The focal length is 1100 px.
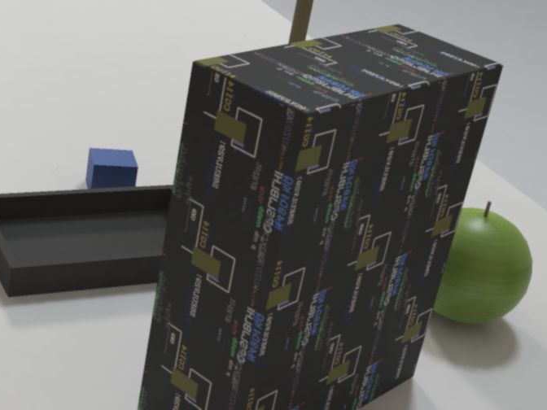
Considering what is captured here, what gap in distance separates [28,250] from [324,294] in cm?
23.8

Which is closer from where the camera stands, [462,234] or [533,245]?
[462,234]

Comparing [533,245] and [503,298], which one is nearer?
[503,298]

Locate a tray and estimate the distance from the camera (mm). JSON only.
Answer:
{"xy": [72, 236], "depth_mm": 693}

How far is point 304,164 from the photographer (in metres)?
0.445

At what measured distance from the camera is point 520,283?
66.4cm

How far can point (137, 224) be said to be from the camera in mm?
723

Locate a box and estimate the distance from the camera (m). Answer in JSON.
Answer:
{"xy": [312, 220], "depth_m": 0.468}

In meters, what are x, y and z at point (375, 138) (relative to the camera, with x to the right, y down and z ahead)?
(0.045, -0.029, 0.480)

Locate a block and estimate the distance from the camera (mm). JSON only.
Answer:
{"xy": [111, 168], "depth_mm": 747}

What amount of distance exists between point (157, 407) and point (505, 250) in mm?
241

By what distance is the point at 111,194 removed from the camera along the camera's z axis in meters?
0.724

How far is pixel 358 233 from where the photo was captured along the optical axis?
1.655 ft

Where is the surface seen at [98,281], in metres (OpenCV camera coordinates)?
(-0.104, 0.046, 0.646)

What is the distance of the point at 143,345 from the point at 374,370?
127 mm

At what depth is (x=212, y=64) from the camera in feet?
1.525

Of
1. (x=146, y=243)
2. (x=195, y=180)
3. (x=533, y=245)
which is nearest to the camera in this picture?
(x=195, y=180)

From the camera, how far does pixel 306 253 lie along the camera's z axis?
476mm

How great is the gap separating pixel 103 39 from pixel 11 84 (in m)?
0.167

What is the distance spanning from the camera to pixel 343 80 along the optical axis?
0.478m
